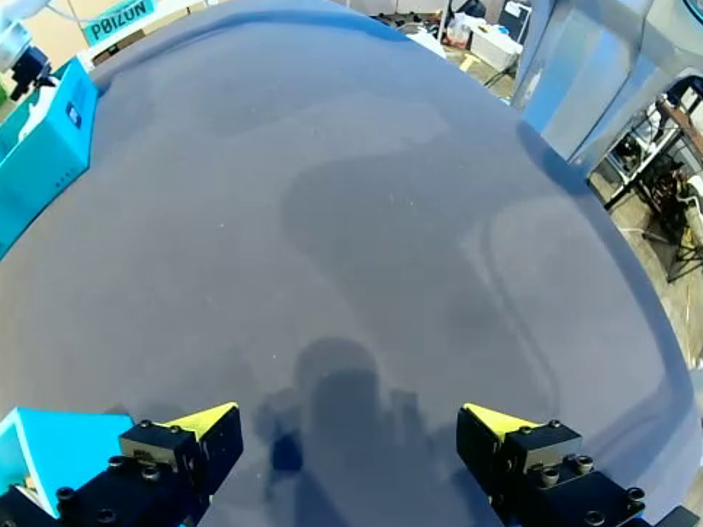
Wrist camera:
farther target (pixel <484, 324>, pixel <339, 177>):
pixel <339, 177>
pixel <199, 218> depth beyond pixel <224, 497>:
0.113 meters
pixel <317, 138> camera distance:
0.355 meters
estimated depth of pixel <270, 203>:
0.314 meters
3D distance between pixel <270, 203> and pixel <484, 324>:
0.246 meters
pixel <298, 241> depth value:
0.295 meters
